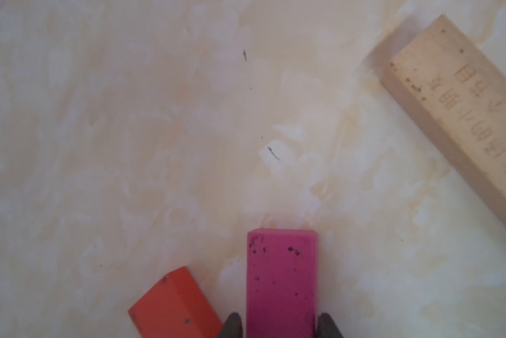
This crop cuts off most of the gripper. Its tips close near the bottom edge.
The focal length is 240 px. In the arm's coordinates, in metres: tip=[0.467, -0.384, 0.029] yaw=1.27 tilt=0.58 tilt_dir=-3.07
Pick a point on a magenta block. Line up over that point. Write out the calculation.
Magenta block: at (279, 273)
Where the gripper would land: (280, 322)
Gap right in the image ≈ 0.000 m
Gap up in the image ≈ 0.019 m
Image right, in the arm's axes = (cos(yaw), sin(yaw)) = (cos(1.27), sin(1.27)) = (0.296, 0.955)
Image up, in the arm's axes = (-sin(yaw), cos(yaw)) = (-0.955, 0.296)
Move = gap right * image right + gap up * image up = 0.000 * (0.296, 0.955) + 0.019 * (-0.955, 0.296) = (-0.018, 0.006) m
Target = tip + move = (0.467, -0.384) + (-0.018, 0.006) = (0.449, -0.378) m
Length of the move = sqrt((-0.018)^2 + 0.006^2) = 0.019 m
Lined up to begin with (within 0.02 m)? 0.019 < 0.02, so yes
